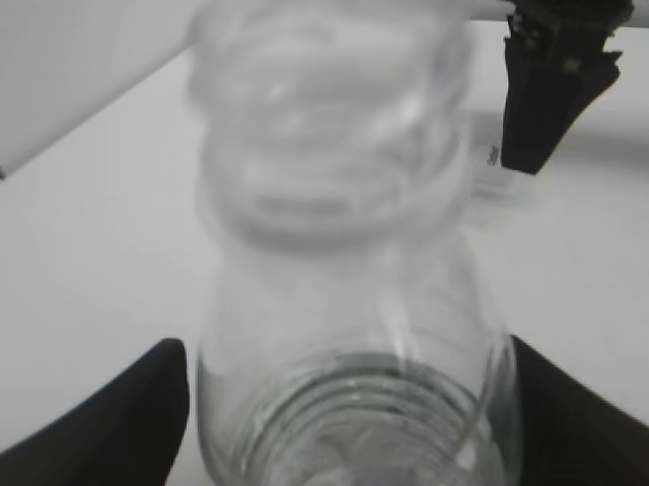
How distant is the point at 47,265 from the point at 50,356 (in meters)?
0.07

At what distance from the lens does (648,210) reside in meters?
0.29

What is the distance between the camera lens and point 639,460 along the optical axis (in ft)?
0.23

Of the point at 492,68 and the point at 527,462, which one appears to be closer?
the point at 527,462

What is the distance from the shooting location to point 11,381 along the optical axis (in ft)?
0.72

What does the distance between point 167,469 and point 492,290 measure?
0.19 metres

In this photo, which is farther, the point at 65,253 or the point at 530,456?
the point at 65,253

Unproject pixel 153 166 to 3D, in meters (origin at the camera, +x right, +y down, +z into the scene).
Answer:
(-0.119, -0.042, 0.348)

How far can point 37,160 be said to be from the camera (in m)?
0.37

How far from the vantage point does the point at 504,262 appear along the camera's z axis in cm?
26.9

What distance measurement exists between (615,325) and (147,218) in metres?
0.26

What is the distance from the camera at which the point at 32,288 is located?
26.5 cm

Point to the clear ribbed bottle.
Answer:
[345,305]

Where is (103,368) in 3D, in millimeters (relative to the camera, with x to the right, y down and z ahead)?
(-99, 64, 226)

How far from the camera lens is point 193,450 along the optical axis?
195 millimetres

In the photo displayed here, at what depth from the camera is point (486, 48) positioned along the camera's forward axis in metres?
0.50

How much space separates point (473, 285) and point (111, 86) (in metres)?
0.38

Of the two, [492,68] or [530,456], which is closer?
[530,456]
